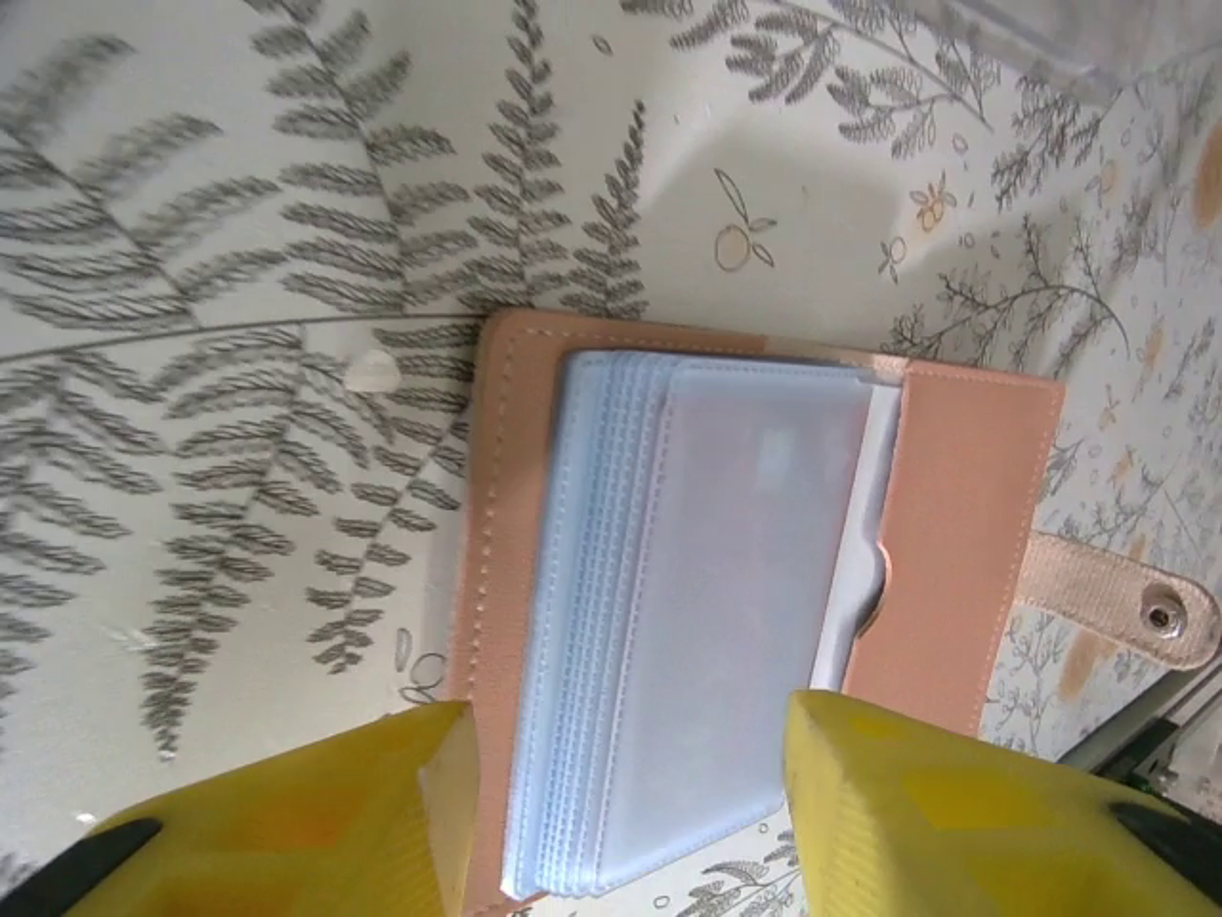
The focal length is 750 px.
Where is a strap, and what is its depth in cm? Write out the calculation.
Position in the image: (1138, 606)
Opposite edges: (1107, 639), (1135, 561)
Apparent size = √((1135 - 1107)² + (639 - 561)²) = 83 px
True size ≈ 2.1 cm
Depth = focal length · true size / apparent size = 750 · 2.1 / 83 = 19.0 cm
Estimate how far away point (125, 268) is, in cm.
7.8
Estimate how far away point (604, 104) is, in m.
0.109
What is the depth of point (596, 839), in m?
0.129
